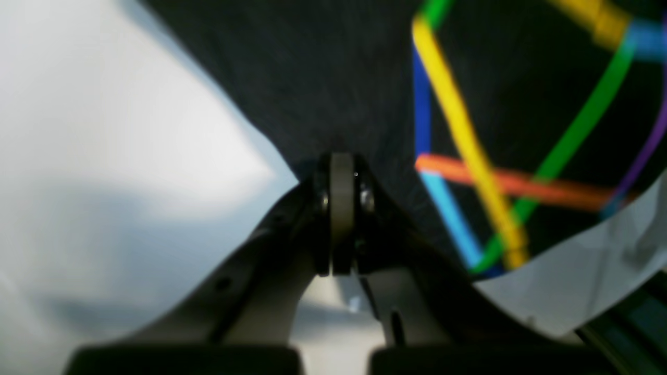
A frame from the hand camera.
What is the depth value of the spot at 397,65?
0.130 meters
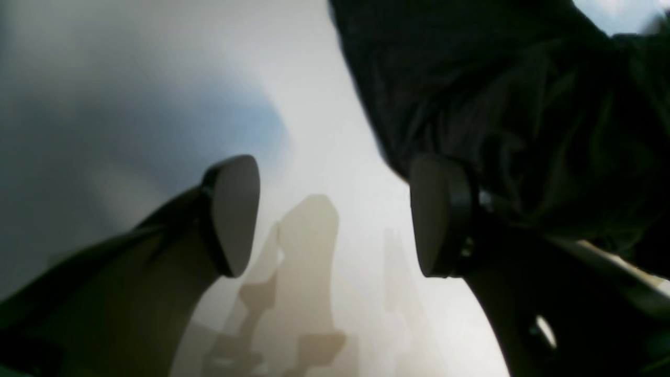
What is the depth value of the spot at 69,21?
0.146 meters
